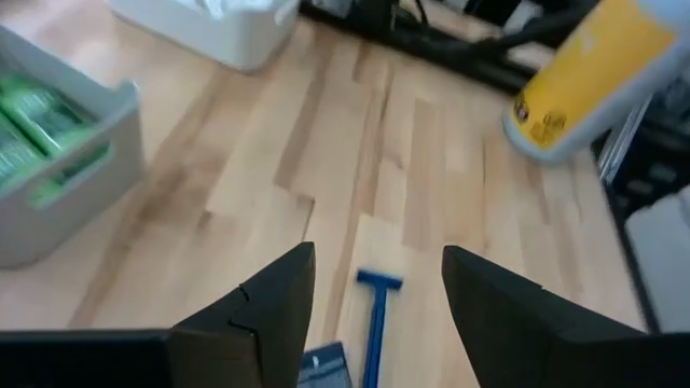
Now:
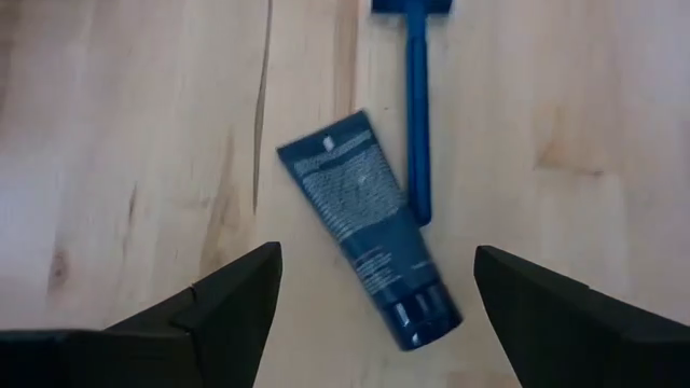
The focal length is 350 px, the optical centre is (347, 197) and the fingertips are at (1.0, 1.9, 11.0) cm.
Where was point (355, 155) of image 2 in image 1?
[332, 373]
